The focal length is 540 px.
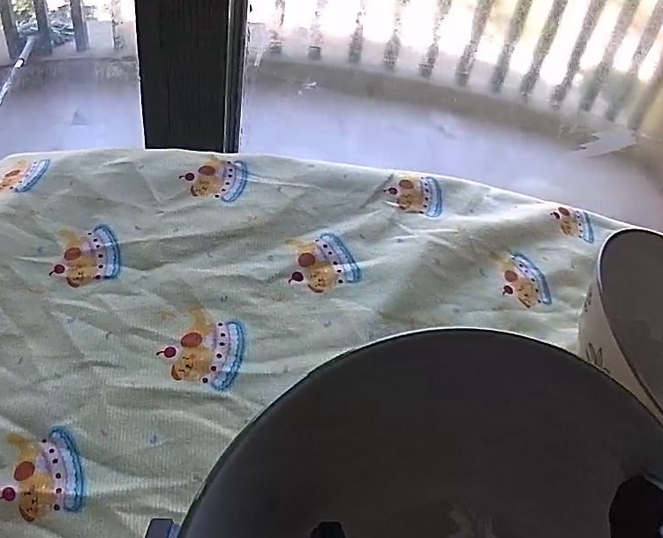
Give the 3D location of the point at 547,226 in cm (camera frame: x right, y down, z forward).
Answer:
(14.3, -3.4, 34.1)

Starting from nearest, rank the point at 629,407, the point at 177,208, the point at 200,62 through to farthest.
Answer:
1. the point at 629,407
2. the point at 177,208
3. the point at 200,62

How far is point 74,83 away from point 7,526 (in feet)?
6.329

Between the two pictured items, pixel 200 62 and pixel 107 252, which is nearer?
pixel 107 252

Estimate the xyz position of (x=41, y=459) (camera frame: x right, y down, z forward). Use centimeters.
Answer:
(-11.3, 7.1, 18.1)

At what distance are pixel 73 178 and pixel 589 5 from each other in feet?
1.626

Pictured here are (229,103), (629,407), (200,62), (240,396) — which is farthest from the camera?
(229,103)

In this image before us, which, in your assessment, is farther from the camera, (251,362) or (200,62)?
(200,62)

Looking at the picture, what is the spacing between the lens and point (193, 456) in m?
0.198

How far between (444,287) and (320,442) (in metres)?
0.192

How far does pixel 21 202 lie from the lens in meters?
0.265

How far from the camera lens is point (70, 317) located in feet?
0.754

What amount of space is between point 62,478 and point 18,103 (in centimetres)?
183.4

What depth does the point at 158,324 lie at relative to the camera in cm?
23.7

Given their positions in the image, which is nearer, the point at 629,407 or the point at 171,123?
the point at 629,407

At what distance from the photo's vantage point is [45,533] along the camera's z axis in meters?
0.163

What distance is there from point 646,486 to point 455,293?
0.610 ft

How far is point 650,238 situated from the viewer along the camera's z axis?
250 millimetres

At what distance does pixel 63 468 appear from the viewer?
181mm

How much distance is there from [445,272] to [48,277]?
204mm

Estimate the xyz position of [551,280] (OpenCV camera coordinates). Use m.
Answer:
(0.132, 0.002, 0.309)

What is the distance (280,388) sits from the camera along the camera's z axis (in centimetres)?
22.5

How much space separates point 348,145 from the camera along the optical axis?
4.988 ft
